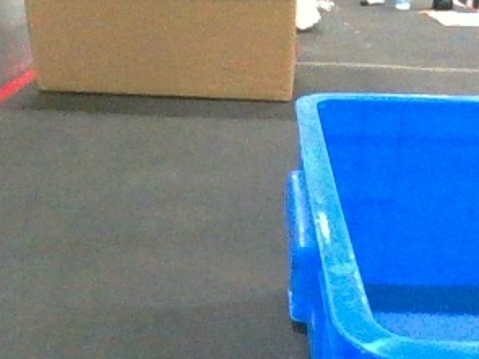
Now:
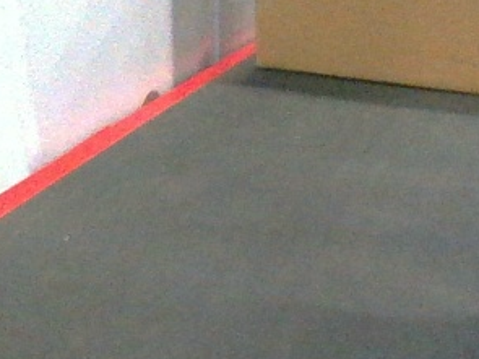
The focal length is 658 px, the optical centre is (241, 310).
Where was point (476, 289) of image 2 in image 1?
[273, 270]
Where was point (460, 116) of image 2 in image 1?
[241, 120]
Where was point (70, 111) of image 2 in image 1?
out of view
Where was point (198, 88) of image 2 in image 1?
out of view
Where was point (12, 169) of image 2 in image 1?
out of view
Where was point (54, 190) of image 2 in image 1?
out of view
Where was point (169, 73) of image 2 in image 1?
out of view
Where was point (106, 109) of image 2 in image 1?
out of view
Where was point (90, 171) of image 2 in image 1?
out of view
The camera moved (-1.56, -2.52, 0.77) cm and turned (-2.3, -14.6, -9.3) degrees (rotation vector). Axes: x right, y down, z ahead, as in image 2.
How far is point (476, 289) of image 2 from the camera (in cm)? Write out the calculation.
Match in image 1: (273, 270)
Lens distortion: small
Without the rotation = (273, 270) rotated by (2.3, 14.6, 9.3) degrees = (455, 261)
Shift in y = 261 − 289 = -28 px
Pixels from centre = 261 − 310 = -49 px
Depth = (focal length × move down − pixels from centre × move ahead) ÷ shift = (658 × (-2.52) − (-49) × 0.77) ÷ (-28) = (-1658.16 − (-37.73)) ÷ (-28) = -1620.43 ÷ (-28) = 57.9 cm
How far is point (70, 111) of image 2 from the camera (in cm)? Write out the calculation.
Match in image 1: out of view, so can't triangulate
Depth ≈ 88.7 cm
